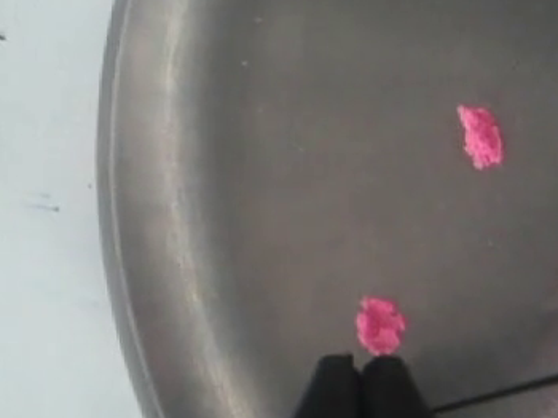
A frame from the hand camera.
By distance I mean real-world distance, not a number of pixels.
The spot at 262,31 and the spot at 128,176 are 43 millimeters apart.
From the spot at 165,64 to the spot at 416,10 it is 56 millimeters.
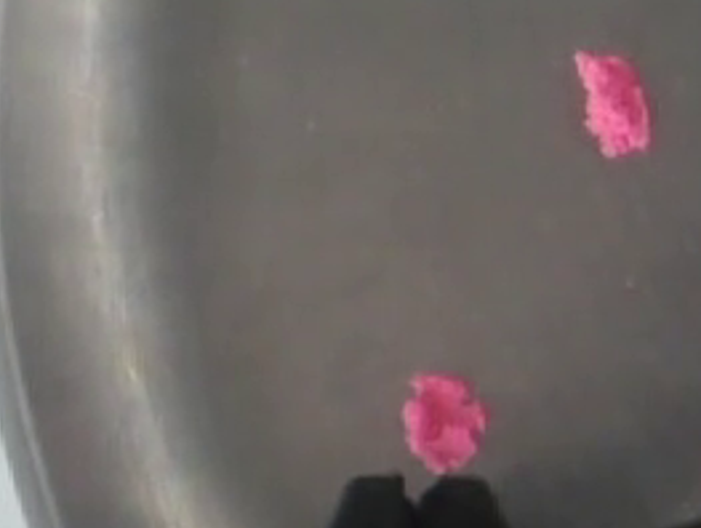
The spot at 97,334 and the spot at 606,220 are 65 millimeters apart.
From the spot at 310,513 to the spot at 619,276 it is 46 millimeters.
